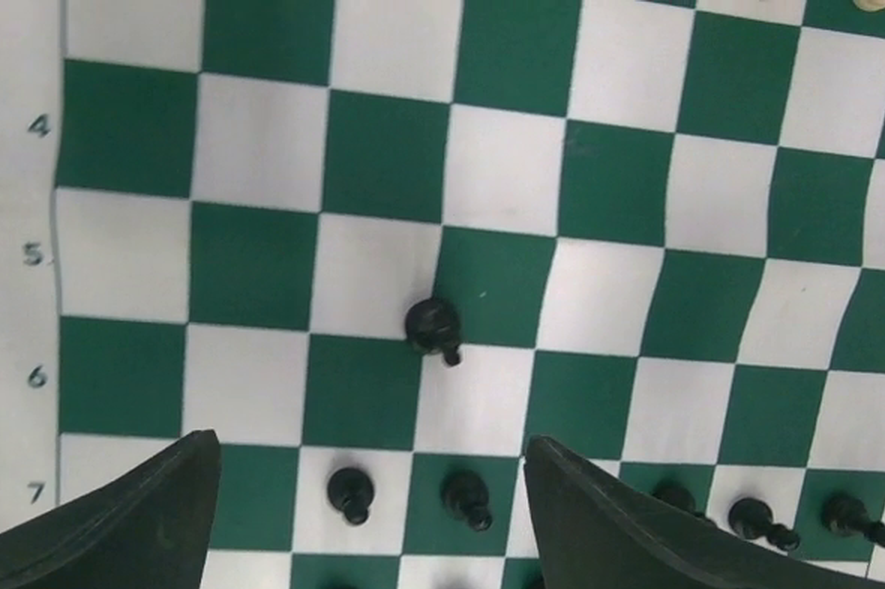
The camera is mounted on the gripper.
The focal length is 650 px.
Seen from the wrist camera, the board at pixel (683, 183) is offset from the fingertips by 9.9 cm right.
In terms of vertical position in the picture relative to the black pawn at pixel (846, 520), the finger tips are further up.
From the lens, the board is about 20.8 cm away.
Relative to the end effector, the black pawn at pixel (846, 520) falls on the right.
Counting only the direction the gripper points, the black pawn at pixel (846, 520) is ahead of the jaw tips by 2.6 cm.
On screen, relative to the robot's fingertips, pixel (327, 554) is lower.
